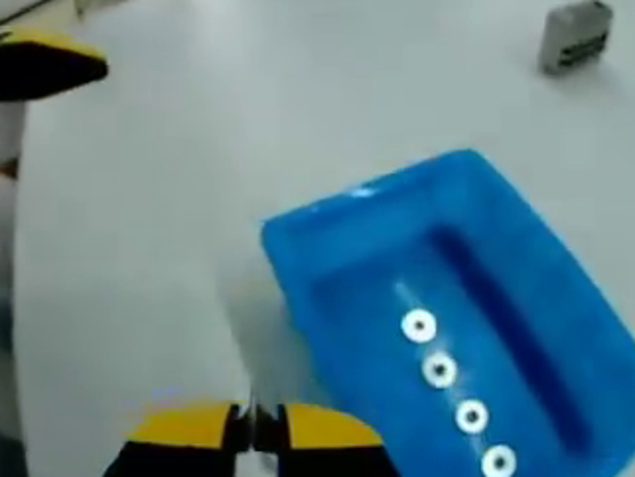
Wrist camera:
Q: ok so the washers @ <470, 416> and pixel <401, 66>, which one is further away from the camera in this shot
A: pixel <401, 66>
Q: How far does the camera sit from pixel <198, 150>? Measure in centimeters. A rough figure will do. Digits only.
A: 30
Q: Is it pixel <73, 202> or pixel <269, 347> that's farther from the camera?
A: pixel <73, 202>
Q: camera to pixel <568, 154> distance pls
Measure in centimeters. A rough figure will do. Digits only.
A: 28
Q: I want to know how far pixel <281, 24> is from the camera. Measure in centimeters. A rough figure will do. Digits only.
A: 43
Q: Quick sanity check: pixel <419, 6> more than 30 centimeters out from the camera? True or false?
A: True
